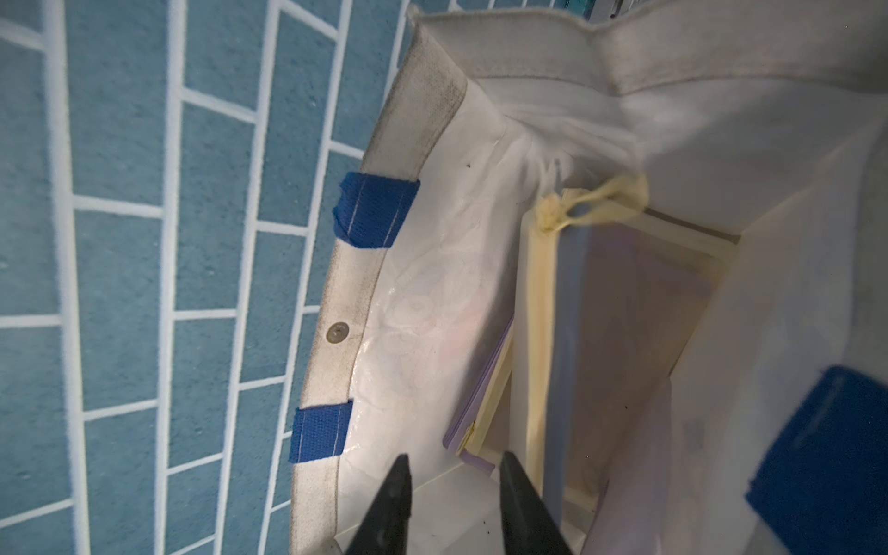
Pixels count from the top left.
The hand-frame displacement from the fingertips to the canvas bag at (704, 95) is 7.3 cm to the right, 9.4 cm up and 4.1 cm forward.
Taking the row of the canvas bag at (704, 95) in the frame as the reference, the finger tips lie below it.
